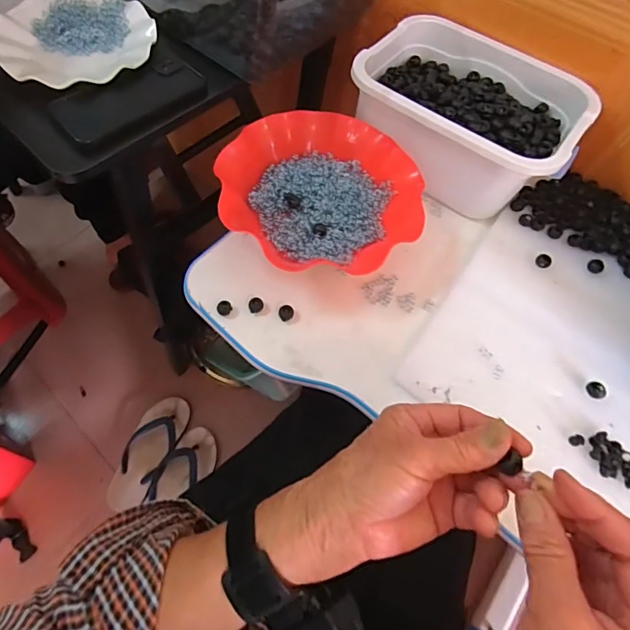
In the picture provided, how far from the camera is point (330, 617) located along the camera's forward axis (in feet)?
1.022

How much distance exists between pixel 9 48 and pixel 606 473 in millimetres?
736

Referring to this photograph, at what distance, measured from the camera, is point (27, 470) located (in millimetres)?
951

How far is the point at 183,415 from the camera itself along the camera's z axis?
3.446ft

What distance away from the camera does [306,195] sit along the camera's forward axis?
0.527 meters

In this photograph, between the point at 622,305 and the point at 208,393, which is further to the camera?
the point at 208,393

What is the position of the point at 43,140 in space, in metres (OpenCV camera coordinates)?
(-0.277, -0.177, 0.407)

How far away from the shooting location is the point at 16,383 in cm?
101.9

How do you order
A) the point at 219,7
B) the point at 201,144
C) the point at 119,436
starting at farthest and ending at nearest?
the point at 119,436 → the point at 201,144 → the point at 219,7

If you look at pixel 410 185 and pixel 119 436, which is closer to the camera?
pixel 410 185

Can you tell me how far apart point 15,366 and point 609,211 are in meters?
1.215

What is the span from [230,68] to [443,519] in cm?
47.8

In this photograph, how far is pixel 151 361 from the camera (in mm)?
1065

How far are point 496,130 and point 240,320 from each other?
35.0 centimetres

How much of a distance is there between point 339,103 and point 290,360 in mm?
472

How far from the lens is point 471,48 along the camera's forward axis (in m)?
0.560

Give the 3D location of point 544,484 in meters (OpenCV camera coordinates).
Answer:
(0.128, 0.093, 0.299)

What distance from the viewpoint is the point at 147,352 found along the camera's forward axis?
1.062 m

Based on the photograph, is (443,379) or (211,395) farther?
(211,395)

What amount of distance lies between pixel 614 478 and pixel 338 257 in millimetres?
307

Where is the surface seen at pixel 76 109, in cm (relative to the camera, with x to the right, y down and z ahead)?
(-25.1, -21.4, 41.7)

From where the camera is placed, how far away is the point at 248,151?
49.9 centimetres

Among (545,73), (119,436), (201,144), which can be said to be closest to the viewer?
(545,73)
